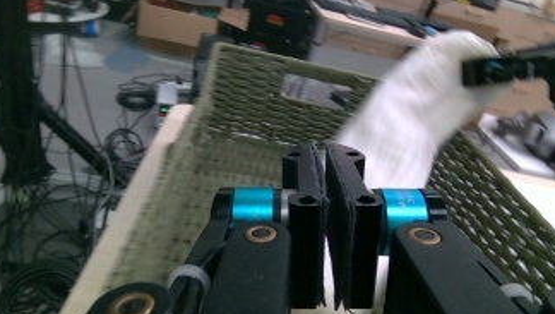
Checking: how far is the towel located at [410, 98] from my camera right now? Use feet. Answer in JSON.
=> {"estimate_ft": 1.0}
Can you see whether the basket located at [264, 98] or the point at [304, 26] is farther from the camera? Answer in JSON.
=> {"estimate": "point at [304, 26]"}
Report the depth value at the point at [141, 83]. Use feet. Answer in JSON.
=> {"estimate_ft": 6.9}
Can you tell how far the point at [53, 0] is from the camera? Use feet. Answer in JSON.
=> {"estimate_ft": 7.7}
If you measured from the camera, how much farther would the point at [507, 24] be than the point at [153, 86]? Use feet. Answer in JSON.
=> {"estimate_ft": 1.8}
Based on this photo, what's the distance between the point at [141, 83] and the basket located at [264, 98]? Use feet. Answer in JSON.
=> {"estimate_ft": 6.1}
